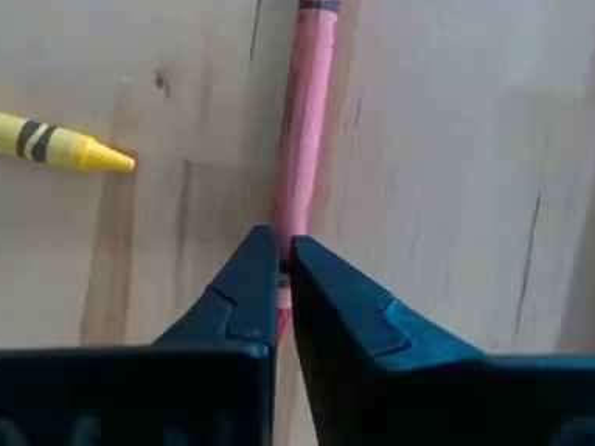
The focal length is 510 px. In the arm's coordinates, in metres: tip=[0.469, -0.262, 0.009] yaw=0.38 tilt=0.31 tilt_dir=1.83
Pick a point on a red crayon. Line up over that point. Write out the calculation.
Red crayon: at (305, 89)
Where the gripper would land: (287, 241)
Error right in the image ≈ 0.002 m
Error up in the image ≈ 0.036 m
Image right, in the arm's axes = (cos(yaw), sin(yaw)) = (cos(0.38), sin(0.38)) = (0.929, 0.371)
Image up, in the arm's axes = (-sin(yaw), cos(yaw)) = (-0.371, 0.929)
Move = error right · image right + error up · image up = 0.002 · (0.929, 0.371) + 0.036 · (-0.371, 0.929) = (-0.011, 0.034) m
New position = tip + move = (0.469, -0.262) + (-0.011, 0.034) = (0.458, -0.228) m
Distance to move = √((-0.011)² + 0.034²) = 0.036 m
Already lined up (within 0.02 m)? 0.036 ≥ 0.02, so no
